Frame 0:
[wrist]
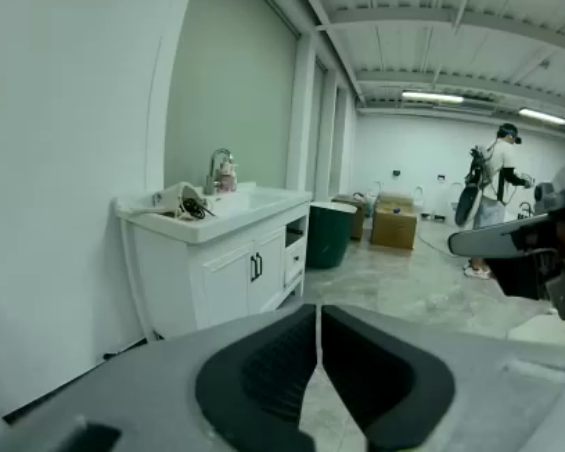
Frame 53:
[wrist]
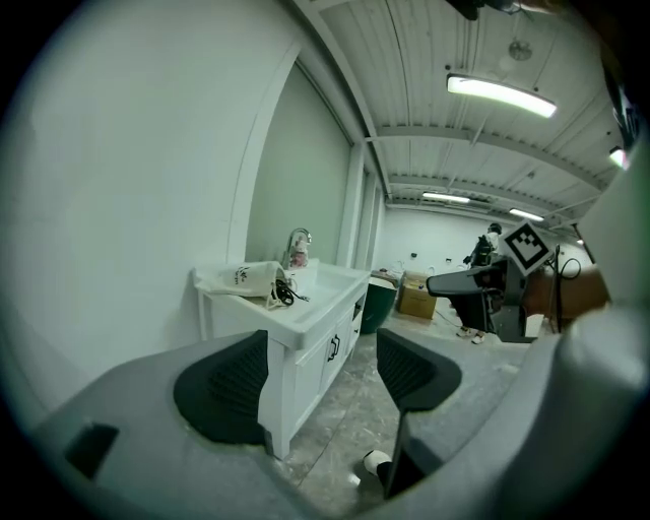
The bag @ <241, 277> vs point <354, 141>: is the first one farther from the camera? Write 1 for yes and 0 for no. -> 0
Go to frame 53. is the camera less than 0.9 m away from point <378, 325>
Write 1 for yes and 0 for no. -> 0
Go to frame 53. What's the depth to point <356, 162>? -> Depth: 2.13 m.
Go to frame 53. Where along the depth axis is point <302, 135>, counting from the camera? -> I'd estimate 1.12 m.
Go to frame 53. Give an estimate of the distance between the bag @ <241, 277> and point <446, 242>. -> Estimated: 5.44 m.
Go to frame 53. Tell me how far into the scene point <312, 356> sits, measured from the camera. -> About 0.45 m.
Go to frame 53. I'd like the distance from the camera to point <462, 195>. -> I'd estimate 3.17 m.
